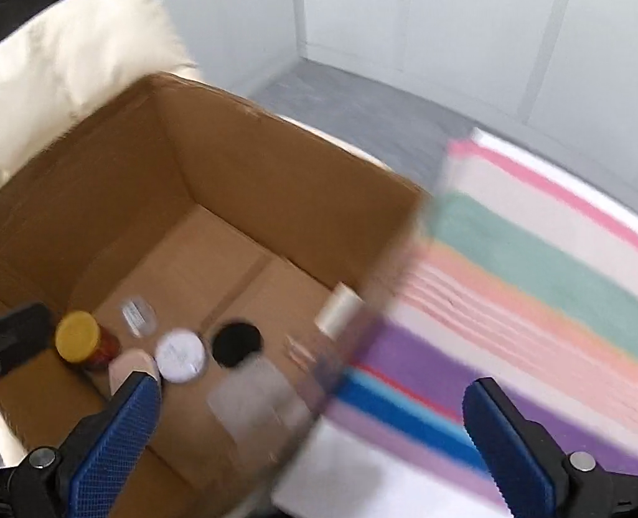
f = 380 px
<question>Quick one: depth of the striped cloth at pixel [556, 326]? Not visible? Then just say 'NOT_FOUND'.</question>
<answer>0.357 m</answer>
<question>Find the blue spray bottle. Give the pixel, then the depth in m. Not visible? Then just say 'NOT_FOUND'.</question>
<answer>NOT_FOUND</answer>
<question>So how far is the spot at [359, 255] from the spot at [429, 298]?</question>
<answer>0.099 m</answer>
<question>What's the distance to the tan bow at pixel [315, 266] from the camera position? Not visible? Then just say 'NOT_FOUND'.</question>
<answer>NOT_FOUND</answer>
